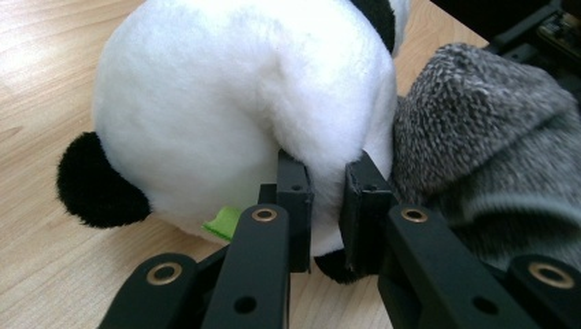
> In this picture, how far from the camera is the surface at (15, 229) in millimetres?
~139 mm
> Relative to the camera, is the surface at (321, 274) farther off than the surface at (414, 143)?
yep
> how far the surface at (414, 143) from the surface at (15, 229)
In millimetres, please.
~185 mm
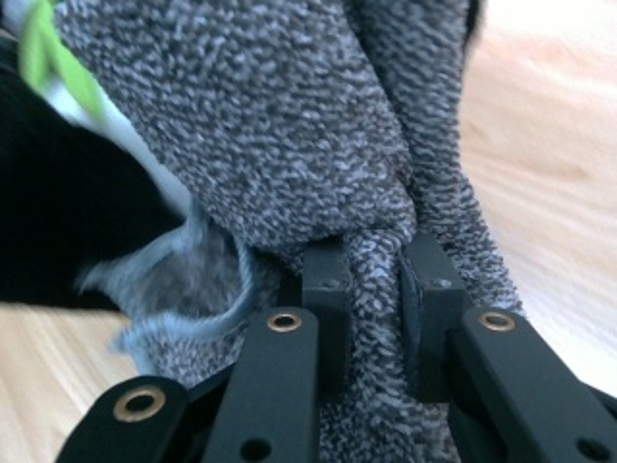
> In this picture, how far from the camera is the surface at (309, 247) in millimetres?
~90 mm
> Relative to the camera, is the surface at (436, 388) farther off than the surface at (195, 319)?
nope
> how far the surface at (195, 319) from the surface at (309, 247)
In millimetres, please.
~36 mm
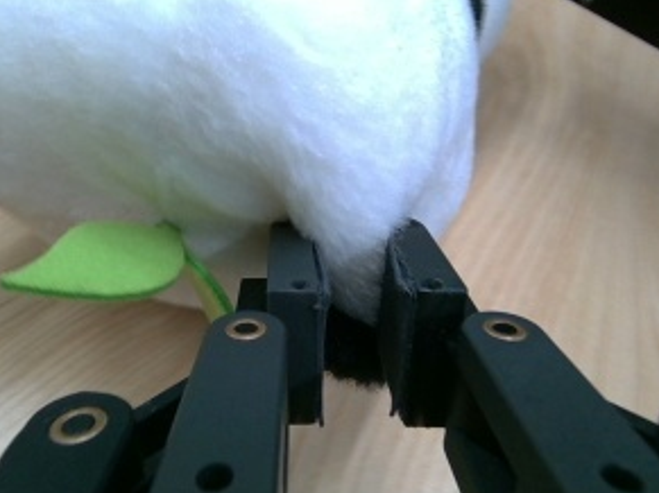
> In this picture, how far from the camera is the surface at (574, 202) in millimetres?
~268 mm
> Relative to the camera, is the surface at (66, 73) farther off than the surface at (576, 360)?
nope
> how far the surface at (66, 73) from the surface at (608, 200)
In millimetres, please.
~276 mm
